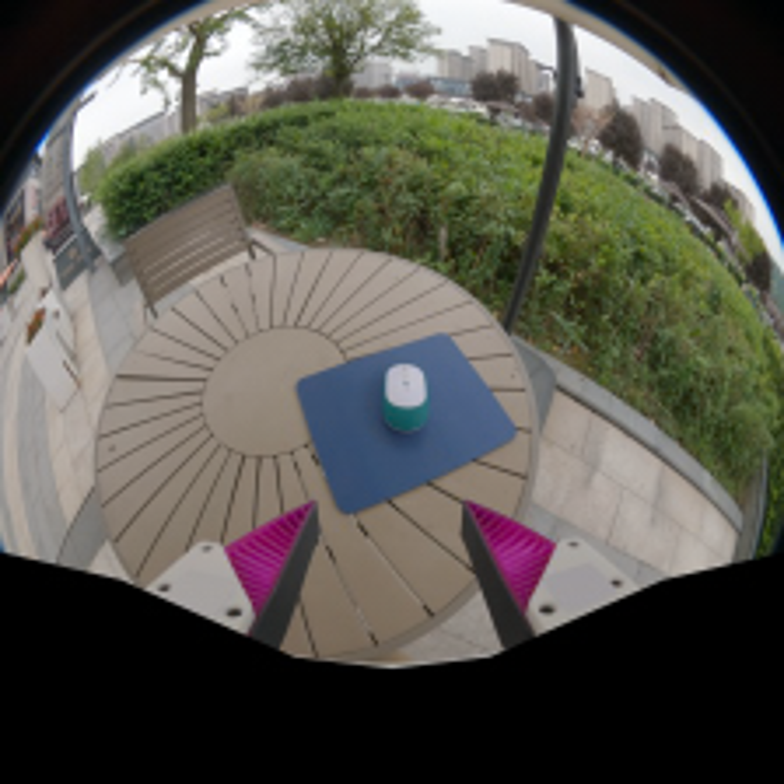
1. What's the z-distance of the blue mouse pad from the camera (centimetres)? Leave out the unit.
36.9
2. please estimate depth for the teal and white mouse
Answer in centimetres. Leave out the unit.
37.0
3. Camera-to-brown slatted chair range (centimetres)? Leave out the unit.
83.4
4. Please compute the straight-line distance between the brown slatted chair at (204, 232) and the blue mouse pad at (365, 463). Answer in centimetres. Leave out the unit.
103.1
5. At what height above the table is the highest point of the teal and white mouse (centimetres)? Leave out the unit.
4.6
